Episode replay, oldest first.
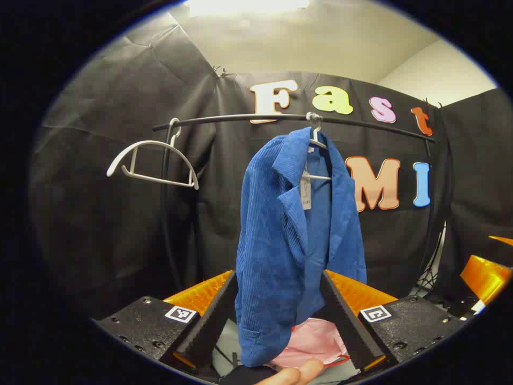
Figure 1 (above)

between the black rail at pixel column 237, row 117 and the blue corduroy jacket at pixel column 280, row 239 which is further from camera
black rail

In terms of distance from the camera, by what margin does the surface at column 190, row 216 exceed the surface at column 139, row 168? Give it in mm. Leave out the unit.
318

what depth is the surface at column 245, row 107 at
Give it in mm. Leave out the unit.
789

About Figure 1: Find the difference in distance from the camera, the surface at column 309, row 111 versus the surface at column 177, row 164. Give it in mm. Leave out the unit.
137

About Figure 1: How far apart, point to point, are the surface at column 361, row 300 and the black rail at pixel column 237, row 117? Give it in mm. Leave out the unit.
419

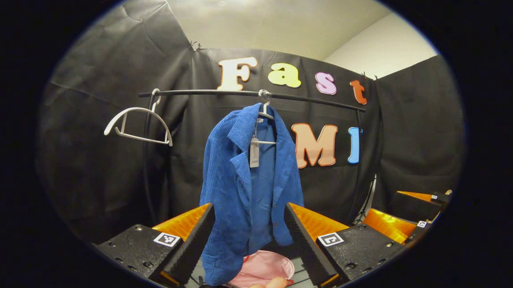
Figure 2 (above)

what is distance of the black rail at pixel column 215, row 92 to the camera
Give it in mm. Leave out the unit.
385

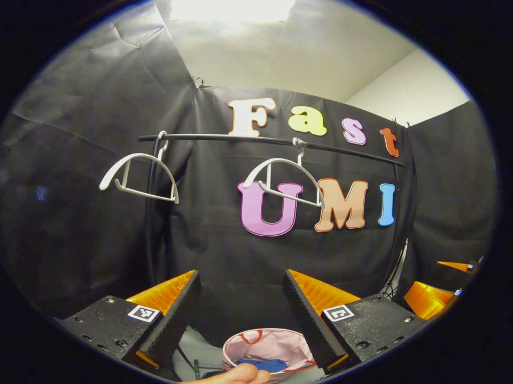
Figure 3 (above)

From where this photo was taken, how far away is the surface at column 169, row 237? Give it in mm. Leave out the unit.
672

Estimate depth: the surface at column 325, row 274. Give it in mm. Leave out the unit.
745

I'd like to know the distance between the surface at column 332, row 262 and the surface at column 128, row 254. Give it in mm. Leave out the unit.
888

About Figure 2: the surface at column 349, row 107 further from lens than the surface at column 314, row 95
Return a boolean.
False

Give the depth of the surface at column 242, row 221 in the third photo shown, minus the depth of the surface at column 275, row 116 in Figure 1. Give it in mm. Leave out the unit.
386

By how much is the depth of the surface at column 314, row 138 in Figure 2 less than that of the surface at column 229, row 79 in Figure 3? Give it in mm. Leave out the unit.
681

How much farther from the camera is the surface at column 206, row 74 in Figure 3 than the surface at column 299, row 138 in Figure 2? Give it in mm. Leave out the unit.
585

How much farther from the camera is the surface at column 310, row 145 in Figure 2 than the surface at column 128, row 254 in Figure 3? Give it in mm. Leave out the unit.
419

